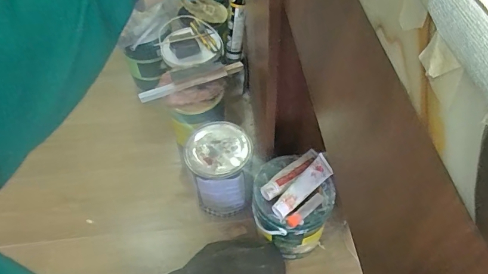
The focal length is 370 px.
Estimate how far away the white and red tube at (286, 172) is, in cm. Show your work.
Edge pixels: (263, 198), (315, 151)
Real span ≈ 14.8 cm
Apparent span = sqrt((315 - 263)^2 + (198 - 151)^2) = 70 px
Distance from the camera = focal length * real span / apparent span = 370 * 14.8 / 70 = 78.2 cm
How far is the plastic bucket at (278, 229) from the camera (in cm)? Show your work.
Edge pixels: (292, 154), (292, 259)
Real span ≈ 24.1 cm
Apparent span = 259 - 154 = 105 px
Distance from the camera = focal length * real span / apparent span = 370 * 24.1 / 105 = 84.9 cm
